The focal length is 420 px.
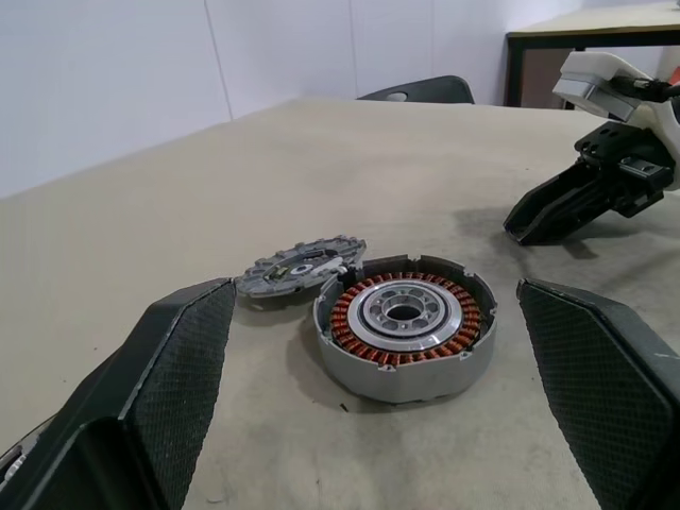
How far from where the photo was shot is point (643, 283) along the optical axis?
0.245m

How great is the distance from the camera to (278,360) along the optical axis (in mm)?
226

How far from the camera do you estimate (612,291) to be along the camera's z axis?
24.2 cm

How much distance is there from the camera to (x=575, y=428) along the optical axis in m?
0.079

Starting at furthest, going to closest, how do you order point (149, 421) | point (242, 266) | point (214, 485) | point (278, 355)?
1. point (242, 266)
2. point (278, 355)
3. point (214, 485)
4. point (149, 421)

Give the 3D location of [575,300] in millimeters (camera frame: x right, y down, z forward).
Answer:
(45, 8, 80)

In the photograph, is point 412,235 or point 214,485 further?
point 412,235

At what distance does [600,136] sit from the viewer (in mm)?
270

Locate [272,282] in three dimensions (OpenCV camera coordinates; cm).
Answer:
(-4.2, 1.5, 25.9)

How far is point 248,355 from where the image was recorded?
0.759 feet

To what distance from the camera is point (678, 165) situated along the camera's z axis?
0.791ft

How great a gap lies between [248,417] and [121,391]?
149 mm

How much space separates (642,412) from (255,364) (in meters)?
0.190

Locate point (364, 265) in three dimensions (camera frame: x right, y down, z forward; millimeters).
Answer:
(14, 4, 239)

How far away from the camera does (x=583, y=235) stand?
291 millimetres

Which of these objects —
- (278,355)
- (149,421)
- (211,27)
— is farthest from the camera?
(211,27)

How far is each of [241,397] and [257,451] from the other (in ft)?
0.106

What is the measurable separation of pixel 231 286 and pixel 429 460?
119 millimetres

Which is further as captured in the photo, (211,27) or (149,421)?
(211,27)

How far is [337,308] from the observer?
22.1cm

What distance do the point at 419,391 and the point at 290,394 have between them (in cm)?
6.4

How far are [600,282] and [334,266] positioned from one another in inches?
6.35

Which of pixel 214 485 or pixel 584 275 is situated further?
pixel 584 275
